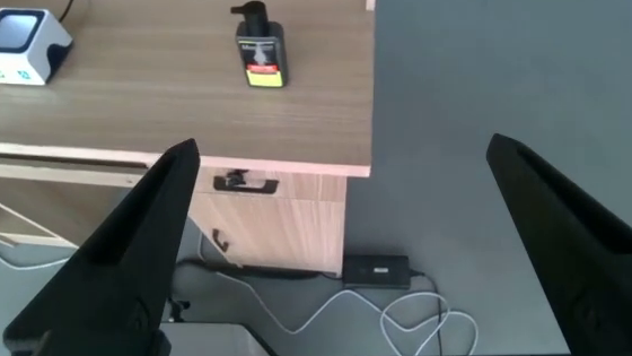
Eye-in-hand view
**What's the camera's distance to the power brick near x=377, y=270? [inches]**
44.2 inches

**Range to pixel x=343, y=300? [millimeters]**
1121 millimeters

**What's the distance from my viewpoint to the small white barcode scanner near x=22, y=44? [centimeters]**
57.0 centimeters

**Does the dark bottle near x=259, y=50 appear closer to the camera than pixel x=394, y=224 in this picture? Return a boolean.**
true

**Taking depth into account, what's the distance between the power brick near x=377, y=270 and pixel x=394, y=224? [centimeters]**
17.8 centimeters

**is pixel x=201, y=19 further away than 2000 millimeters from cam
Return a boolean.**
false

